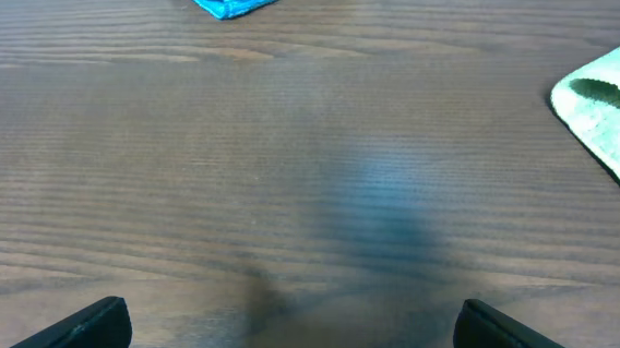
> how far do my fingers have to go to hit the green cloth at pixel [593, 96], each way
1) left 19.8 centimeters, up 2.7 centimeters and forward 16.1 centimeters
2) right 19.8 centimeters, up 2.7 centimeters and forward 16.1 centimeters
3) right 19.8 centimeters, down 2.7 centimeters and forward 16.1 centimeters
4) left 19.8 centimeters, down 2.7 centimeters and forward 16.1 centimeters
2) right 19.8 centimeters, up 2.7 centimeters and forward 16.1 centimeters
